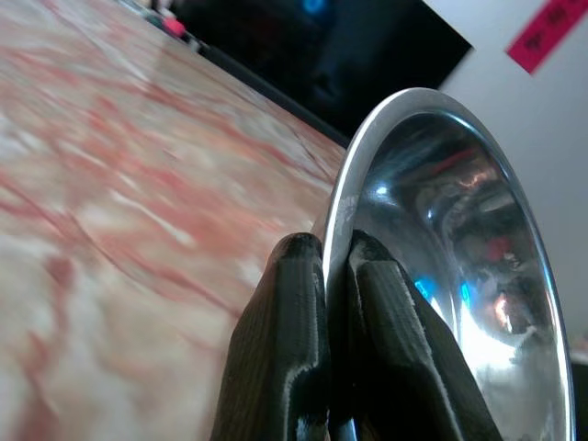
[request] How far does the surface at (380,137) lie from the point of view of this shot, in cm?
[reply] 10.6
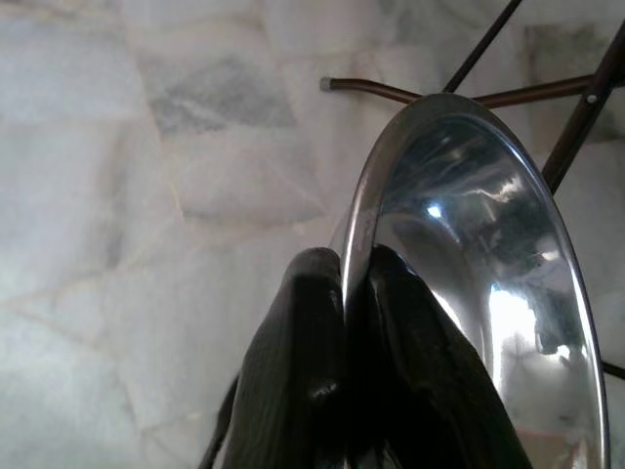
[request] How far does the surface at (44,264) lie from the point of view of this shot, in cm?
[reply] 61.1
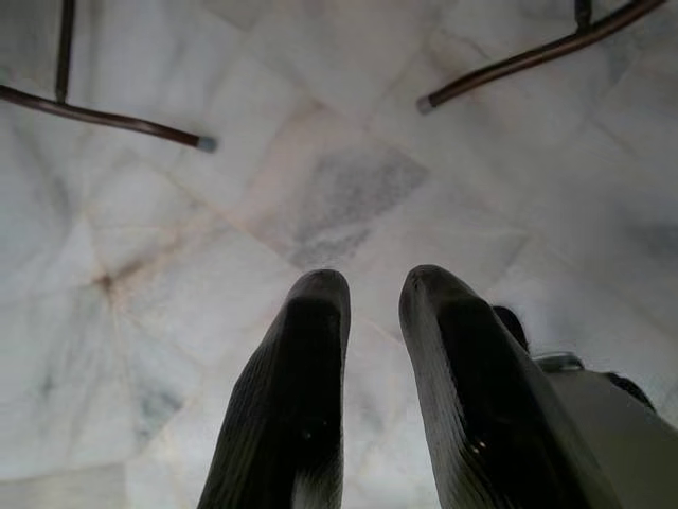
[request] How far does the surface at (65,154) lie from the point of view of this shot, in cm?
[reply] 83.3
